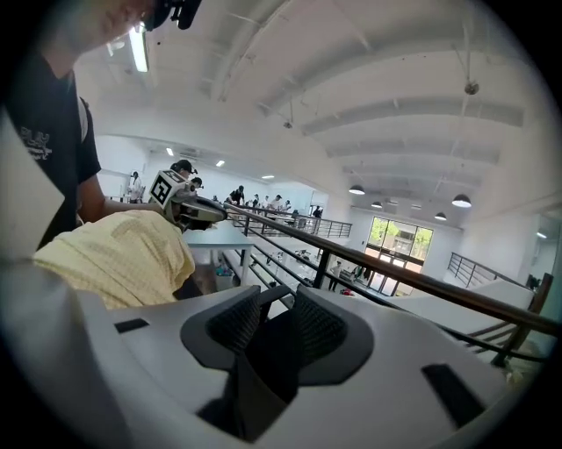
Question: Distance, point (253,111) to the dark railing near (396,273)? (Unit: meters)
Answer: 4.335 m

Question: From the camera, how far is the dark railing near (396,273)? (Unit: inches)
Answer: 23.0 in

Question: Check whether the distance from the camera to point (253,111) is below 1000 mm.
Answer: no

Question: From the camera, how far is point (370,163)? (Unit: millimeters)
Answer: 4457 mm

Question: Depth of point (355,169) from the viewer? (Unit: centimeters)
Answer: 536.0 cm

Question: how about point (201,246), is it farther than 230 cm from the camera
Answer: no

